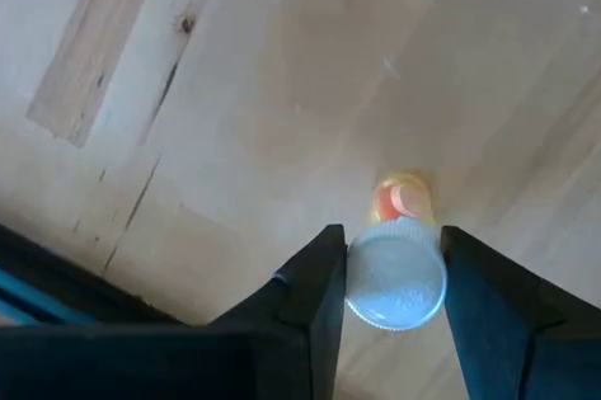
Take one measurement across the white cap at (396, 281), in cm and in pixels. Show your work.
True span ≈ 2.5 cm
Endpoints: (396, 220), (396, 329)
Apparent span = 329 - 220 = 109 px
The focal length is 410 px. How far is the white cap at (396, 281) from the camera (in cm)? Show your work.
Depth = focal length × true span / apparent span = 410 × 2.5 / 109 = 9.4 cm
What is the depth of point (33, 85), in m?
0.159
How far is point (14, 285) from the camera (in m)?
0.162
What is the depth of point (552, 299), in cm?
6.7
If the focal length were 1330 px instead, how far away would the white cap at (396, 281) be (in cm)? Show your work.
Depth = focal length × true span / apparent span = 1330 × 2.5 / 109 = 30.5 cm
